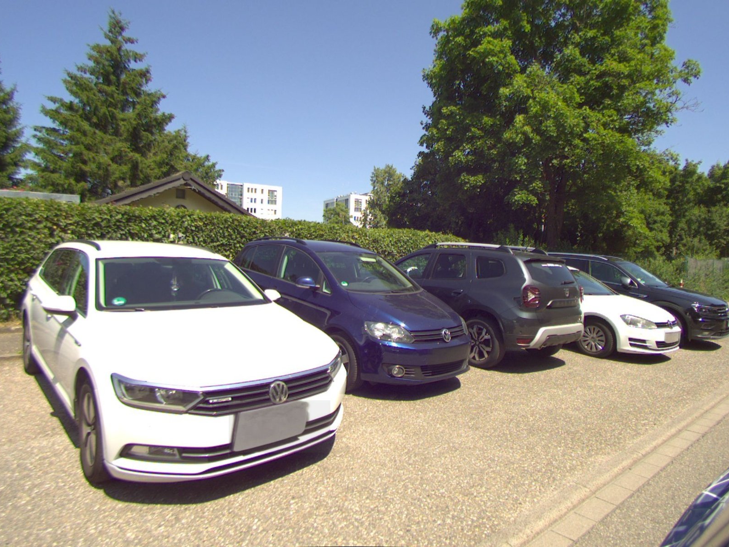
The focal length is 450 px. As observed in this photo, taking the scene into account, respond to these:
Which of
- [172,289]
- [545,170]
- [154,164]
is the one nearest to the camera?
[172,289]

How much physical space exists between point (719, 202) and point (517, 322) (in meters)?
65.3

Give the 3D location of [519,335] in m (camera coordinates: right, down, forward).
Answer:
(2.00, 0.77, 5.89)

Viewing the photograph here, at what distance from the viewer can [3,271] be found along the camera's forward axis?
21.6ft

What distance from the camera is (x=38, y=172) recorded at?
62.9ft

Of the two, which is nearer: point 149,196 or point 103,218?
point 103,218

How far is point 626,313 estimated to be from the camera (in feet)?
23.9

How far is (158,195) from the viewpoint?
10.9 meters

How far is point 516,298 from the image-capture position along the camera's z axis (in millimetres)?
5957

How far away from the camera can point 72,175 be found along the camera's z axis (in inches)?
729

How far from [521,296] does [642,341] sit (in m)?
2.64

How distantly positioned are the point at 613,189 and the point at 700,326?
11364 millimetres

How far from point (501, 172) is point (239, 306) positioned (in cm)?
1549

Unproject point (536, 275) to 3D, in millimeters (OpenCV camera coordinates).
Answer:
(2619, 26, 6963)

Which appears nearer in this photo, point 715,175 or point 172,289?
point 172,289

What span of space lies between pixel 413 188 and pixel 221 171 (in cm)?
1309

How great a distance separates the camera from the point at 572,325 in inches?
246

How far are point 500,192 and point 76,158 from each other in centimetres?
1838

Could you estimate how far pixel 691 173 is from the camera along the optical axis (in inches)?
2063

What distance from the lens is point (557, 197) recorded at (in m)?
19.0

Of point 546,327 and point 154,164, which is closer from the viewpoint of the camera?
point 546,327

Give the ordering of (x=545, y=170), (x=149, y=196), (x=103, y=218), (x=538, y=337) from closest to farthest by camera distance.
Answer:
(x=538, y=337), (x=103, y=218), (x=149, y=196), (x=545, y=170)

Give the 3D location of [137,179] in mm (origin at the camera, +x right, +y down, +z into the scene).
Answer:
(-9861, -3937, 19354)
